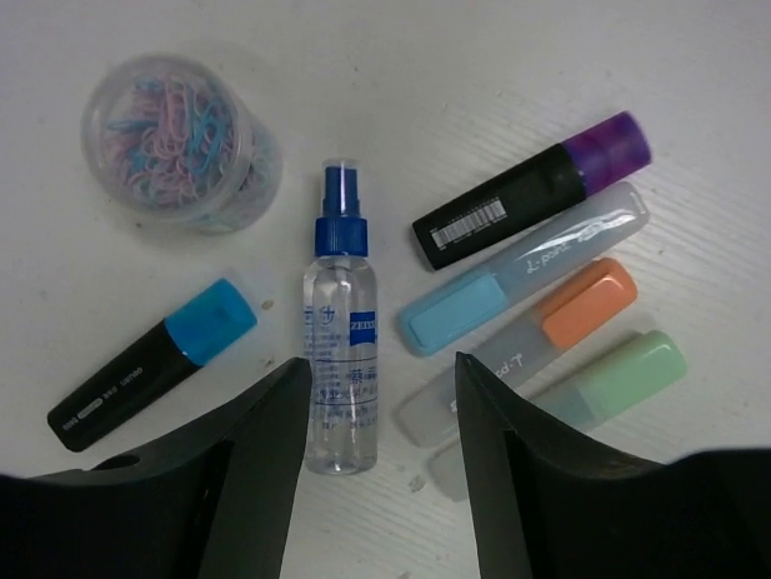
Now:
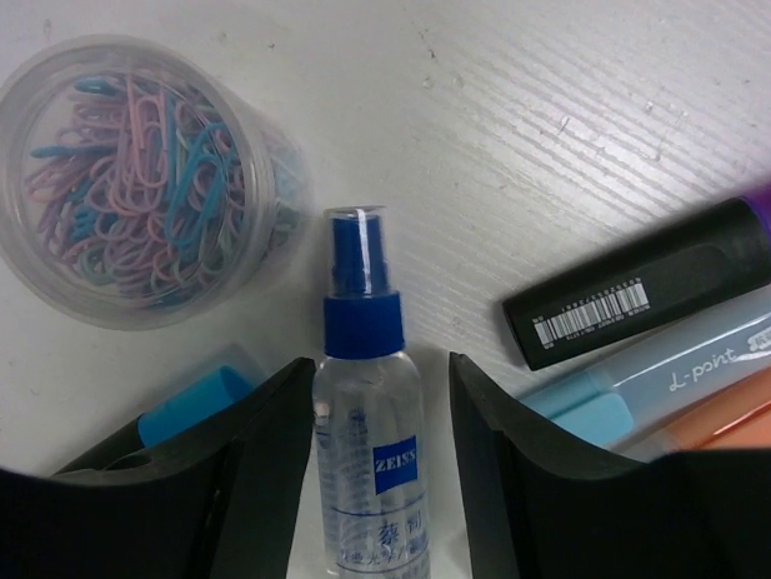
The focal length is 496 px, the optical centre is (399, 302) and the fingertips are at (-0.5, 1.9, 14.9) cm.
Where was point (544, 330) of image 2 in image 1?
[438, 237]
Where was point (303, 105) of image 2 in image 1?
[273, 106]
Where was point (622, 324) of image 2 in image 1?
[490, 229]
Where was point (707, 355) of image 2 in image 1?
[551, 247]
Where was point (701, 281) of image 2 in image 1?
[538, 197]
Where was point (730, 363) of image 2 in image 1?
[566, 251]
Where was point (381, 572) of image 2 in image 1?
[350, 404]
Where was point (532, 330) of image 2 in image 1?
[431, 238]
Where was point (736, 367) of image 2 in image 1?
[570, 253]
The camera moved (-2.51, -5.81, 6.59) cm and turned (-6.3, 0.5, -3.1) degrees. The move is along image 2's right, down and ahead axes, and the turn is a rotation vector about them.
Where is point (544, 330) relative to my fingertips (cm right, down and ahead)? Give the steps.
In image 1: (438, 237)
Lens distortion: small
With the camera's turn undone = (438, 237) rotated by (6.3, -0.5, 3.1) degrees = (439, 183)
Shift in y = 183 - 330 = -147 px
Pixels from centre = 183 - 302 = -119 px
Depth = (focal length * move down - pixels from centre * move ahead) / shift = (496 * (-5.81) - (-119) * 6.59) / (-147) = (-2881.76 - (-784.21)) / (-147) = -2097.55 / (-147) = 14.3 cm
Right of the camera = (x - centre x) * depth / focal length = (544 - 399) * 14.3 / 496 = 4.2 cm
Down from the camera = (y - centre y) * depth / focal length = (330 - 302) * 14.3 / 496 = 0.8 cm
Offset = (right, down, depth) - fingertips = (4.2, 0.8, 14.3) - (-0.5, 1.9, 14.9) = (4.7, -1.1, -0.6) cm
Would closing now pinch that exact spot? maybe
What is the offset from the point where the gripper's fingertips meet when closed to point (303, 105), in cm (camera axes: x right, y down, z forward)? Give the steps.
In image 1: (273, 106)
Lens distortion: small
With the camera's turn undone = (273, 106) rotated by (6.3, -0.5, 3.1) degrees = (275, 32)
Shift in y = 32 - 105 = -73 px
Pixels from centre = 32 - 302 = -270 px
Depth = (focal length * move down - pixels from centre * move ahead) / shift = (496 * (-5.81) - (-270) * 6.59) / (-73) = (-2881.76 - (-1779.3)) / (-73) = -1102.46 / (-73) = 15.1 cm
Right of the camera = (x - centre x) * depth / focal length = (303 - 399) * 15.1 / 496 = -2.9 cm
Down from the camera = (y - centre y) * depth / focal length = (105 - 302) * 15.1 / 496 = -6.0 cm
Offset = (right, down, depth) - fingertips = (-2.9, -6.0, 15.1) - (-0.5, 1.9, 14.9) = (-2.4, -7.9, 0.2) cm
Would closing now pinch that exact spot? no
